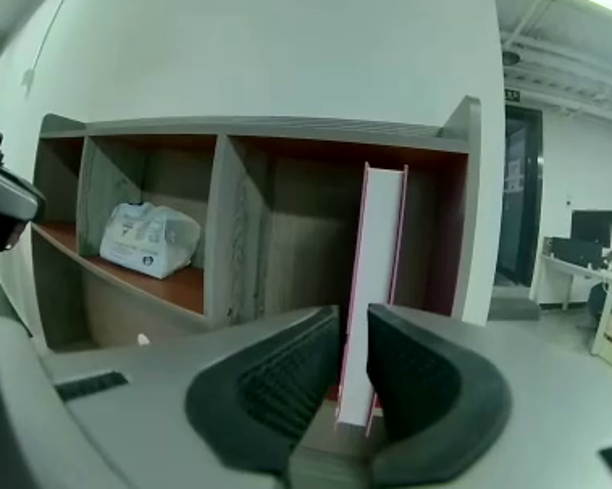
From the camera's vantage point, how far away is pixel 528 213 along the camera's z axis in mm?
2161

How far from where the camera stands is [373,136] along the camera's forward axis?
7.64 inches

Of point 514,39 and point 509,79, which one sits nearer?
point 514,39

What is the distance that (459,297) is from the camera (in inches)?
7.79

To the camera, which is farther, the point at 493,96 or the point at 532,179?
the point at 532,179

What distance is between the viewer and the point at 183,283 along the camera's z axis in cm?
36.6

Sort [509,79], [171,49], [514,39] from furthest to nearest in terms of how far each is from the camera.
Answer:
[509,79] > [514,39] > [171,49]

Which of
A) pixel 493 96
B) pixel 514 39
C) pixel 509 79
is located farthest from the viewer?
pixel 509 79

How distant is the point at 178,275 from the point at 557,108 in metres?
3.81

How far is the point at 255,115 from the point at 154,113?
236 millimetres

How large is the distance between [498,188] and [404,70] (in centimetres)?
22.3

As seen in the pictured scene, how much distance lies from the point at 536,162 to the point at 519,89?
905mm

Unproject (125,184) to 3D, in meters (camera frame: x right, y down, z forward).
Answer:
(-0.362, -0.098, 0.433)

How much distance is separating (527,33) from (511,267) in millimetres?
2595

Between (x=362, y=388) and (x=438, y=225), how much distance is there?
0.20 meters

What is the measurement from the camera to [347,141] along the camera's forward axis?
0.20 metres

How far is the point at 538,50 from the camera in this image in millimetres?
1041

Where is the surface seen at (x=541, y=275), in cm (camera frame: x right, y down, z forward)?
(267.8, 53.5, 212.6)

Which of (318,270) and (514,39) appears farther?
(514,39)

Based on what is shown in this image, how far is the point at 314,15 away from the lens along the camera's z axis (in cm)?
29.4

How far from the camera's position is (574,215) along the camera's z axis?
1.65 metres

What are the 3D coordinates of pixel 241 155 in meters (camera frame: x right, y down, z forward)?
(-0.077, -0.099, 0.269)

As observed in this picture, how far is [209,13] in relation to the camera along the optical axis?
34.6cm
